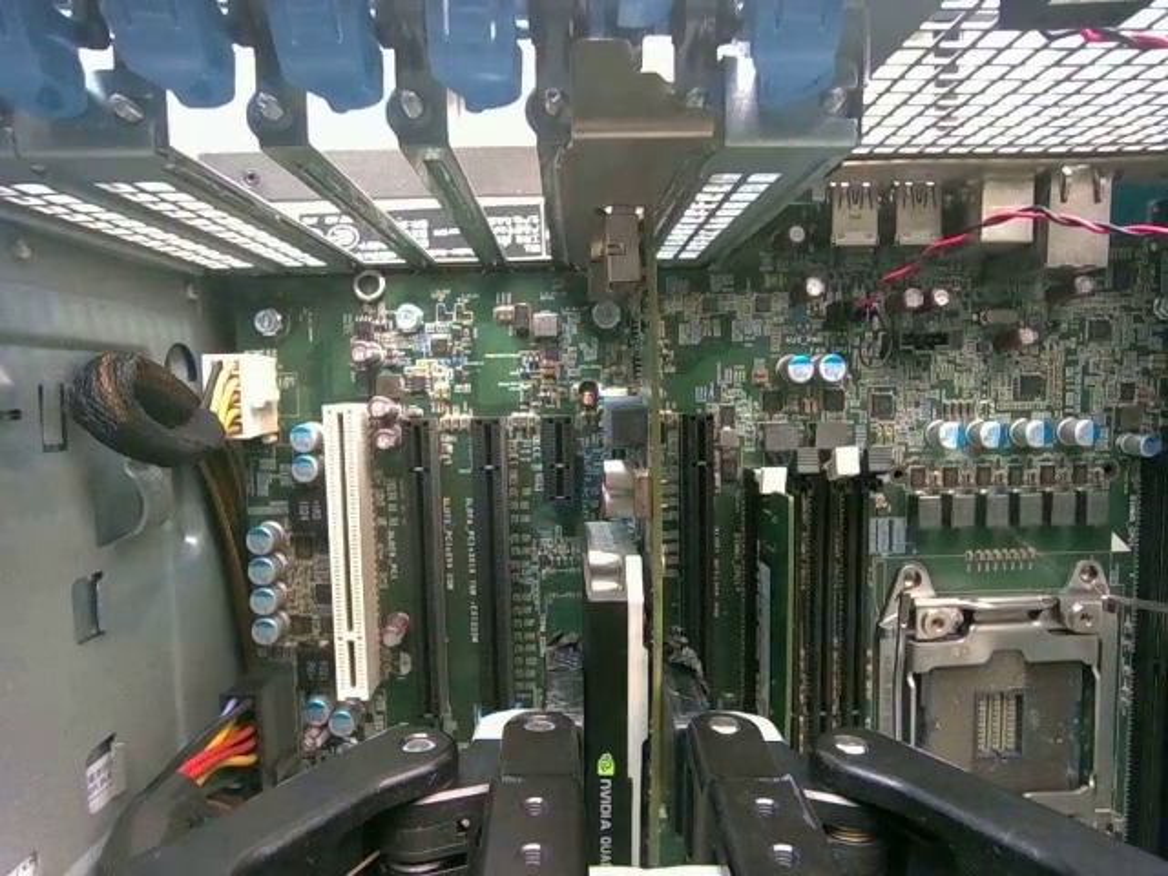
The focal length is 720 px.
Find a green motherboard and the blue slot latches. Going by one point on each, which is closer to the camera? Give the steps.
Green motherboard: at (858, 458), depth ≈ 20.0 cm
Blue slot latches: at (471, 44), depth ≈ 9.2 cm
Depths: 9.2 < 20.0
Closer: blue slot latches
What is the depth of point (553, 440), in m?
0.214
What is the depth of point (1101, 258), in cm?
18.6
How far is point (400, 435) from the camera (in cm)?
20.9
